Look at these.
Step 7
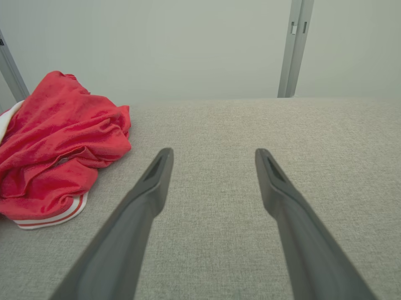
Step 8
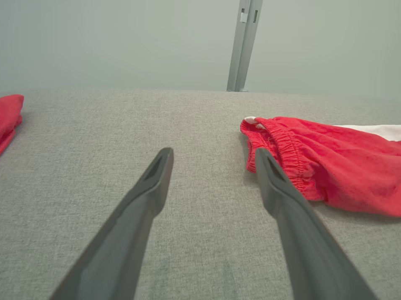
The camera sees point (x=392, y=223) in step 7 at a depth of 0.185 metres.
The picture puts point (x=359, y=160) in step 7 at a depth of 0.251 metres.
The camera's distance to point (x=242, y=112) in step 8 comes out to 0.323 metres.
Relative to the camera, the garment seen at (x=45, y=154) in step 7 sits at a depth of 0.203 metres.
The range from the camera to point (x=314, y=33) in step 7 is 0.616 metres.
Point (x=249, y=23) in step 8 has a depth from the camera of 0.587 metres.
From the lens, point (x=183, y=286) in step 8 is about 0.143 metres away.
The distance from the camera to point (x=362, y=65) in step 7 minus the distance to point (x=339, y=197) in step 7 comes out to 0.459 metres.
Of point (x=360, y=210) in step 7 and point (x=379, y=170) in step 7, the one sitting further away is point (x=379, y=170) in step 7.
